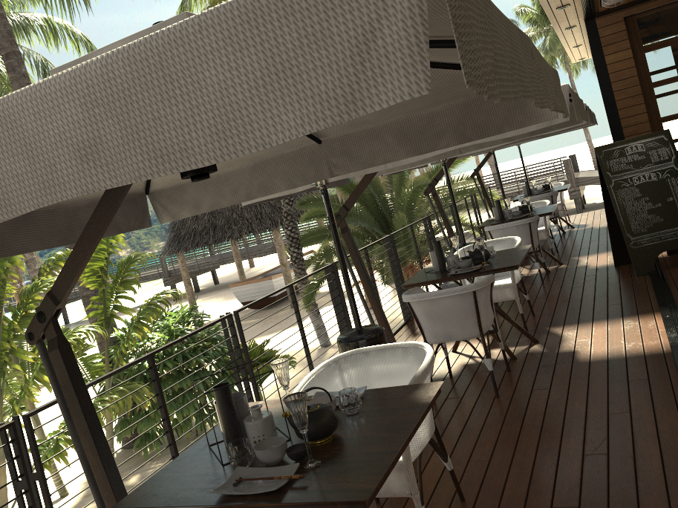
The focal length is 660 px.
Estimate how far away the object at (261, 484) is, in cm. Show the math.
Edge pixels: (212, 491), (299, 464)
Actual size: about 28.6 cm
Size in pixels = sqrt((299 - 212)^2 + (491 - 464)^2) = 91 px
Depth = focal length * actual size / size in pixels = 660 * 28.6 / 91 = 207.4 cm
